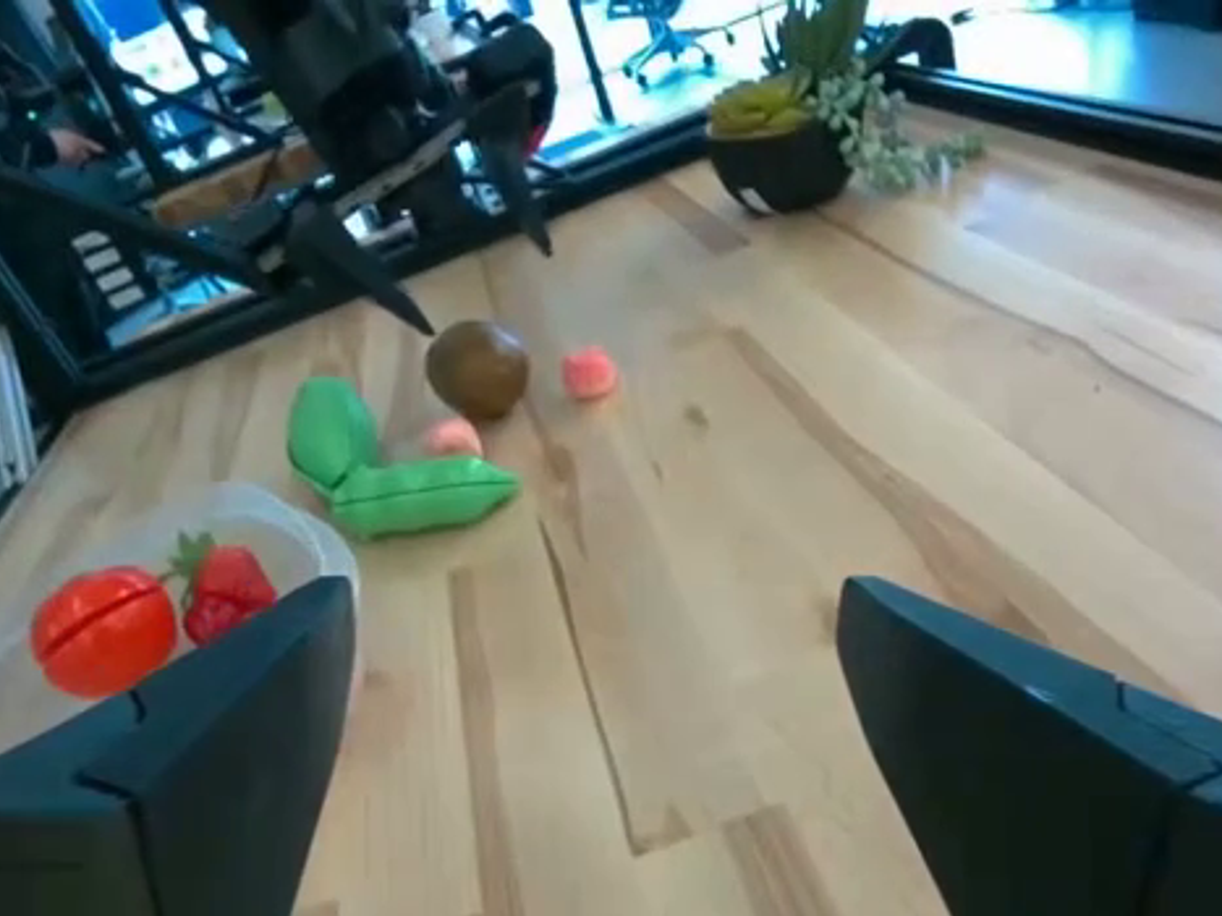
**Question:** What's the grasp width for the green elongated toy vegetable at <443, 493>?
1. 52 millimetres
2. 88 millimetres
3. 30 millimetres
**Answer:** 3

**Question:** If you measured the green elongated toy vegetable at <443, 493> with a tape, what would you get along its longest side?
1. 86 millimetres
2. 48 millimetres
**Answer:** 1

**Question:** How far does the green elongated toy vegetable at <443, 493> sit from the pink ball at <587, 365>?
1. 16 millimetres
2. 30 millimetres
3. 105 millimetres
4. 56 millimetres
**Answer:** 3

